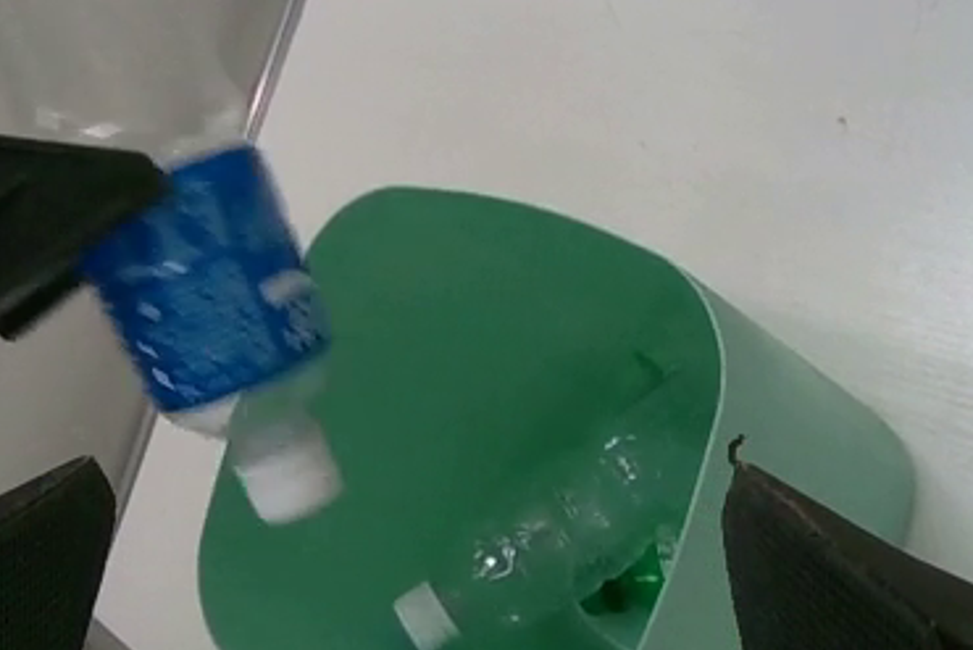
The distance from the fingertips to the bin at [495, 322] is 0.332 meters.
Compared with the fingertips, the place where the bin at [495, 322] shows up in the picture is higher.
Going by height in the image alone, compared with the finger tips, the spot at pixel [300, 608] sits lower.
